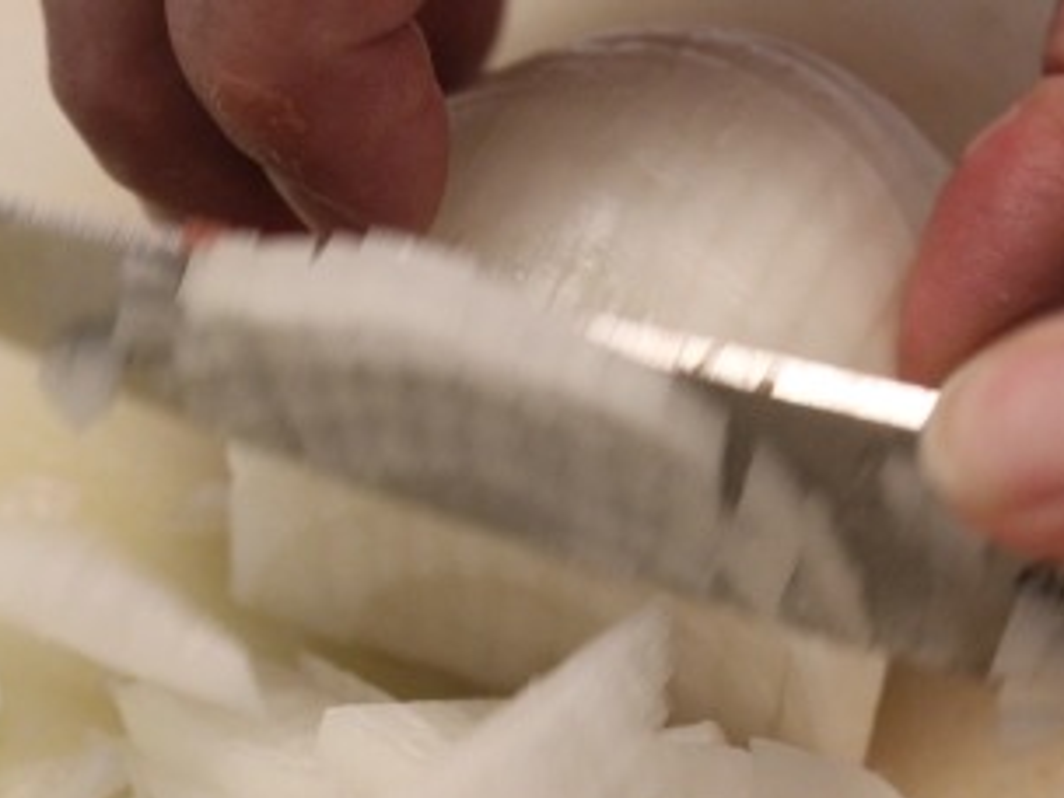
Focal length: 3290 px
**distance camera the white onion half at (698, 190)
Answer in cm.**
34.0 cm.

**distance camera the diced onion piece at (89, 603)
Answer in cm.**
34.6 cm.

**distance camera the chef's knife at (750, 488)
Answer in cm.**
30.6 cm.

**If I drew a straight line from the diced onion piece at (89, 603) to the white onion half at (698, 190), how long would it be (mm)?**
77 mm.

